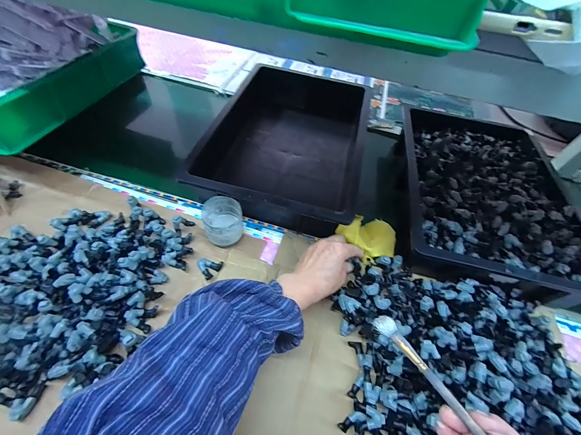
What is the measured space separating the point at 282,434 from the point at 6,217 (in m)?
0.571

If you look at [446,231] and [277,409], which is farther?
[446,231]

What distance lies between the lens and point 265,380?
14.13 inches

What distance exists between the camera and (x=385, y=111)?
774mm

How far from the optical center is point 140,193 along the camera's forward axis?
20.77 inches

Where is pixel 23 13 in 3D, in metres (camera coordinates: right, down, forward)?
(-0.445, -0.341, 0.444)

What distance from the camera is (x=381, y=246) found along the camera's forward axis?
460mm

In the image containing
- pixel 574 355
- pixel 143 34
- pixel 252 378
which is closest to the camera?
pixel 252 378

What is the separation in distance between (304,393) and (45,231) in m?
0.501

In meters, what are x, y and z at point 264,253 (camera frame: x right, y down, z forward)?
(-0.045, 0.063, 0.470)

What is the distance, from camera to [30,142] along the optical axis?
1.450 feet

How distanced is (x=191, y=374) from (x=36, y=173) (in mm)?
564

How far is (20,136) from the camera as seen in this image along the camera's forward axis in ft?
1.403

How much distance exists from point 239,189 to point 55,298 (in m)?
0.295

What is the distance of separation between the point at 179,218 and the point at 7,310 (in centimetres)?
25.0

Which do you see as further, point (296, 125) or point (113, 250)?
point (296, 125)

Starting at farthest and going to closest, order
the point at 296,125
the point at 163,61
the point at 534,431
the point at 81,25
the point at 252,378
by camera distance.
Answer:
the point at 163,61 > the point at 296,125 > the point at 81,25 > the point at 534,431 > the point at 252,378

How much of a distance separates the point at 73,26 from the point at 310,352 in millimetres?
698

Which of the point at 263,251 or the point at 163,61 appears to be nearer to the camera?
the point at 263,251

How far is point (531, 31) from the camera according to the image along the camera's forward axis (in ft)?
0.651

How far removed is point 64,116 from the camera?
48.5 centimetres

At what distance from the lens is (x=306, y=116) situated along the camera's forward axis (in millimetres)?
732

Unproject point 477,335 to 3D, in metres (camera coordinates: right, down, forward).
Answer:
(0.249, 0.158, 0.355)
